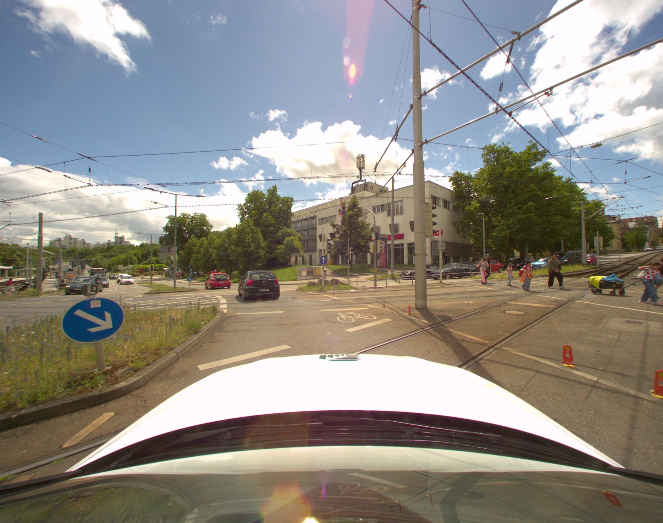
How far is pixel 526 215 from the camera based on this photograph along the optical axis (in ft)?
100

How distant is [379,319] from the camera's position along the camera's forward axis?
6.94 m

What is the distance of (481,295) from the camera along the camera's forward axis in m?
10.7

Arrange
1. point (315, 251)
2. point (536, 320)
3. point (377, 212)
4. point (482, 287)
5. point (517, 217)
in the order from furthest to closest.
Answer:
point (315, 251) → point (377, 212) → point (517, 217) → point (482, 287) → point (536, 320)

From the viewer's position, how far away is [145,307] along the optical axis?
1168 cm

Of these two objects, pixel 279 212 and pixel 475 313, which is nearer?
pixel 475 313

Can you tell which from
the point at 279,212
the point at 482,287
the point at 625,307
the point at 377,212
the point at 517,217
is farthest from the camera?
the point at 279,212

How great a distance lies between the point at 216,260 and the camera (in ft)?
139

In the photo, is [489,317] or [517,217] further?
[517,217]

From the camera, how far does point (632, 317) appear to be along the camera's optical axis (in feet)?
20.2

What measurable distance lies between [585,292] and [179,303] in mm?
18554

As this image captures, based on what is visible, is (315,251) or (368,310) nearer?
(368,310)

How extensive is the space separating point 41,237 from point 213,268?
27288 millimetres

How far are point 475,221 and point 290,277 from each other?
2750 centimetres

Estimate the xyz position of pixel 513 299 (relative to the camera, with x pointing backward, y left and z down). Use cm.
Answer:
(-938, -670, 147)

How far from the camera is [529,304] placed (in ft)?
27.1

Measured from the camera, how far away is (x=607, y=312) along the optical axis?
668 cm

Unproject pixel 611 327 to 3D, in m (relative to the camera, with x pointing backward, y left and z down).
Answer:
(-5.43, -6.02, 1.46)

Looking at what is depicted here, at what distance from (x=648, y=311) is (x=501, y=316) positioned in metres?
3.86

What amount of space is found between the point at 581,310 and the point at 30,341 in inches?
514

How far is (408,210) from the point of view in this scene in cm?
3781

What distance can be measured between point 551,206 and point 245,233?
40767 millimetres

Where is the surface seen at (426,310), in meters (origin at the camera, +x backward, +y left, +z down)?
(-7.82, -2.83, 1.57)
